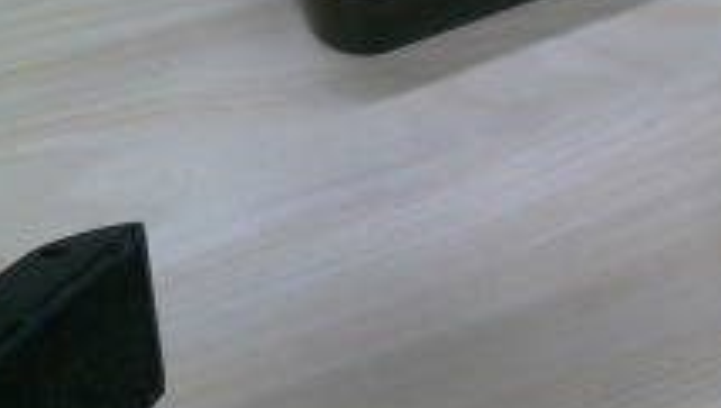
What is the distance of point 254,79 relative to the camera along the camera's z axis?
20.9cm

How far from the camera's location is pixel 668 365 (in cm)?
17.2

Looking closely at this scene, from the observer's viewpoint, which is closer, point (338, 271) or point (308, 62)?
point (338, 271)

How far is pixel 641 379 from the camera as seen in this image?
0.172 meters

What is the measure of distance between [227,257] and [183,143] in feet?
0.114

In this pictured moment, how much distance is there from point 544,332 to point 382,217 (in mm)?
51

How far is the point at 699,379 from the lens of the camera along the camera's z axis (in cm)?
17.0

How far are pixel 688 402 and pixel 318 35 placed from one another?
0.139 m

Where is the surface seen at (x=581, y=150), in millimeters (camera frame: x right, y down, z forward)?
(60, -15, 194)

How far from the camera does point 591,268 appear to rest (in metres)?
0.183

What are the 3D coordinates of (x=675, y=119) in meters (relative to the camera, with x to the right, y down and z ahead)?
(0.087, -0.024, 0.195)

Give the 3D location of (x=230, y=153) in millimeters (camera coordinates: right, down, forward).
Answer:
(-33, -13, 202)

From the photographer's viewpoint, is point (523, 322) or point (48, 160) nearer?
point (523, 322)

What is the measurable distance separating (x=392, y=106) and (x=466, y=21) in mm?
33

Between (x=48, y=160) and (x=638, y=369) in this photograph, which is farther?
(x=48, y=160)

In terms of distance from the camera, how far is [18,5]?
224 millimetres

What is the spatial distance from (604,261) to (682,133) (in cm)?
4.4

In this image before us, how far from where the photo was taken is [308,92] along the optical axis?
0.207 m

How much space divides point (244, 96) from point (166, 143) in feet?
0.079

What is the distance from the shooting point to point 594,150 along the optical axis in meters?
0.194

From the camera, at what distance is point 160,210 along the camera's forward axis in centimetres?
19.8
